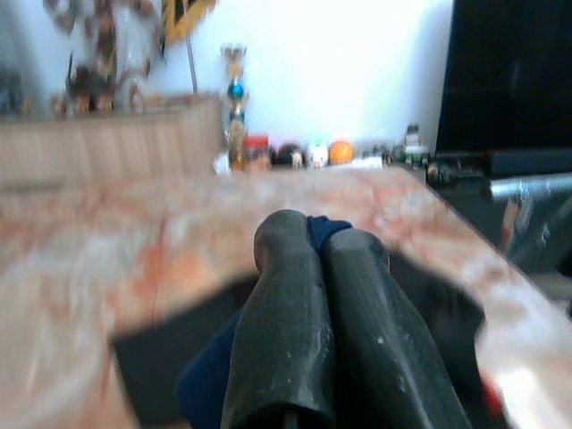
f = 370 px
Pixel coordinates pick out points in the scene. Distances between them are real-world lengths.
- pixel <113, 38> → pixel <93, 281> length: 37.3 inches
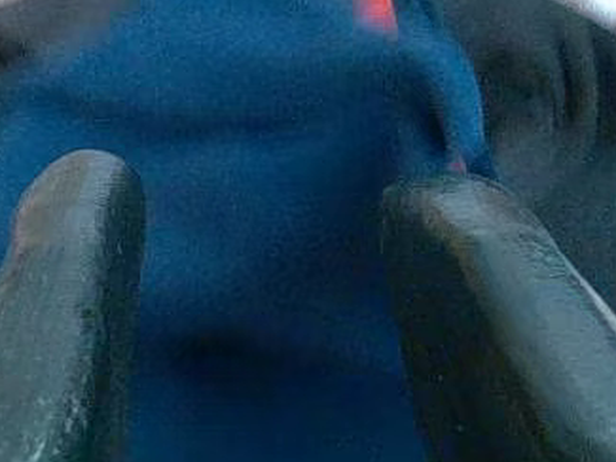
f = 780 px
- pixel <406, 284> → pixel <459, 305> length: 0.6 inches
